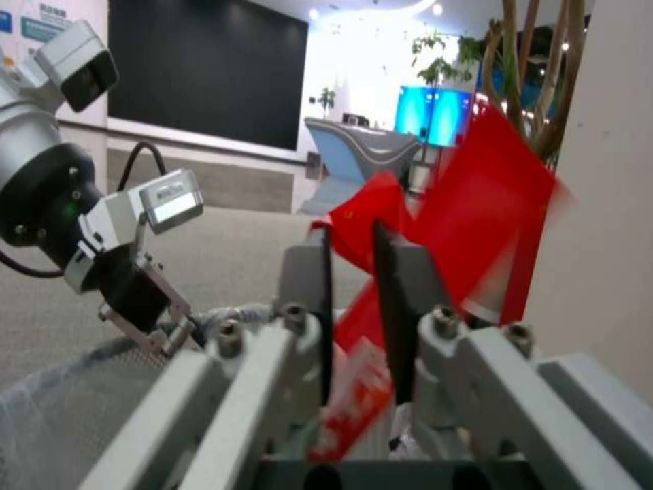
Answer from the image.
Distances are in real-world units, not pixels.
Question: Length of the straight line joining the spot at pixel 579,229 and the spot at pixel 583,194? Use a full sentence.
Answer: The distance from the spot at pixel 579,229 to the spot at pixel 583,194 is 3.0 inches.

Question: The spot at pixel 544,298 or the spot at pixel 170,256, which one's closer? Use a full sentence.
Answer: Of the two, the spot at pixel 170,256 and the spot at pixel 544,298, the one nearest the camera is the spot at pixel 544,298.

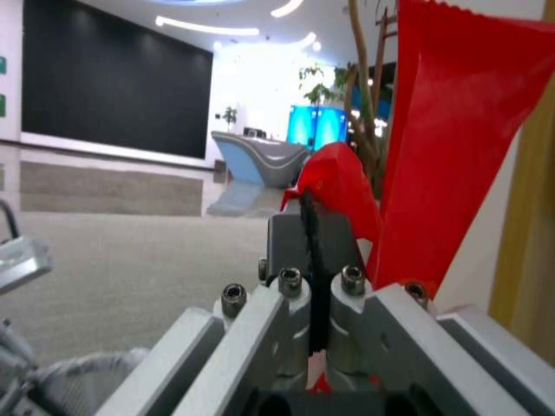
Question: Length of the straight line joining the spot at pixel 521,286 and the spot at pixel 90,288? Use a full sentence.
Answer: The distance from the spot at pixel 521,286 to the spot at pixel 90,288 is 59.5 inches.

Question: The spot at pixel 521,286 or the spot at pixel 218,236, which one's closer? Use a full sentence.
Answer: Of the two, the spot at pixel 218,236 and the spot at pixel 521,286, the one nearest the camera is the spot at pixel 521,286.

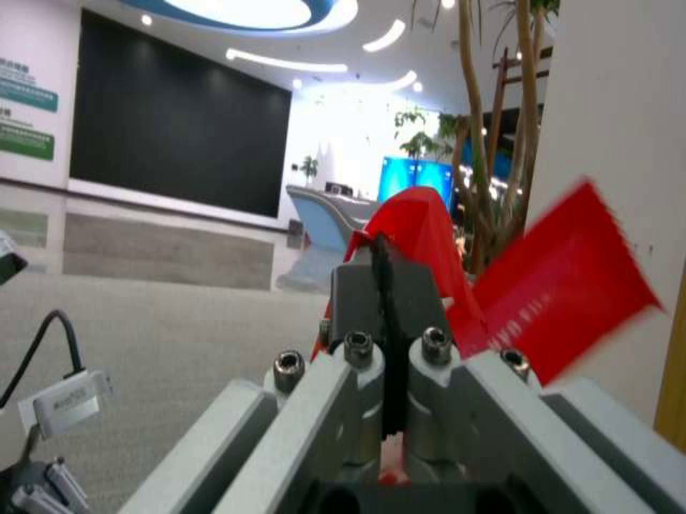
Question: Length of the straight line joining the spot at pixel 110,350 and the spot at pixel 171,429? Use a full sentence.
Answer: The distance from the spot at pixel 110,350 to the spot at pixel 171,429 is 22.3 inches.

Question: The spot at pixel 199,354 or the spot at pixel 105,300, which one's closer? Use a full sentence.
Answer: Of the two, the spot at pixel 105,300 and the spot at pixel 199,354, the one nearest the camera is the spot at pixel 199,354.

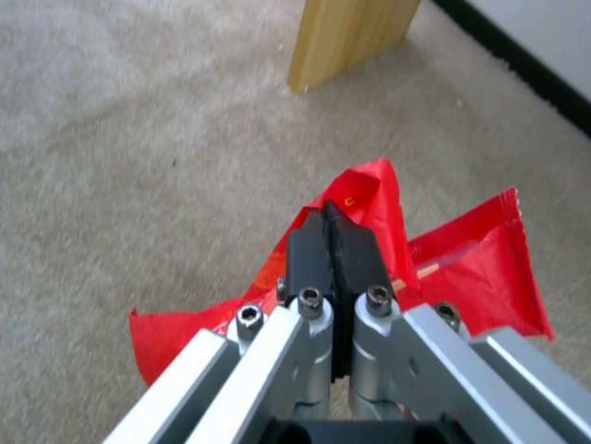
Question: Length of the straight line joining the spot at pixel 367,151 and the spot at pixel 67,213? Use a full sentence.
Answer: The distance from the spot at pixel 367,151 to the spot at pixel 67,213 is 14.1 inches.

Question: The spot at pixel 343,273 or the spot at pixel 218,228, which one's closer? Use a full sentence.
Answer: Of the two, the spot at pixel 218,228 and the spot at pixel 343,273, the one nearest the camera is the spot at pixel 343,273.

